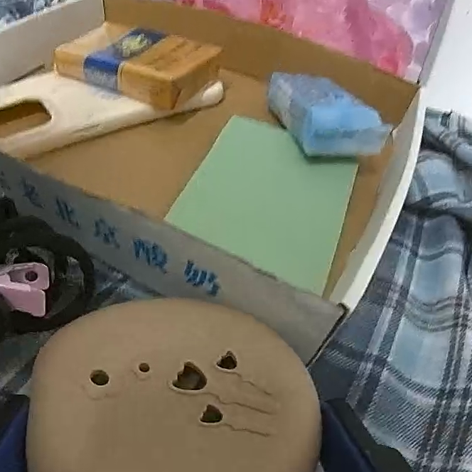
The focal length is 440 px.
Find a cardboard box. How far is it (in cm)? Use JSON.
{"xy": [117, 175], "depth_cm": 19.5}
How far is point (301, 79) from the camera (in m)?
0.206
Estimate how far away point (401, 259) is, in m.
0.181
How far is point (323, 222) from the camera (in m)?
0.174
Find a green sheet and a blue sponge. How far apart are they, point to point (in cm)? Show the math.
Green sheet: pixel (267, 203), depth ~ 17.9 cm
Blue sponge: pixel (330, 124), depth ~ 17.2 cm
Offset in the image plane ~ 4.5 cm
Depth offset = 17.9 - 17.2 = 0.7 cm
Straight-line distance = sqrt(offset in the image plane**2 + depth offset**2) = sqrt(4.5**2 + 0.7**2) = 4.6 cm
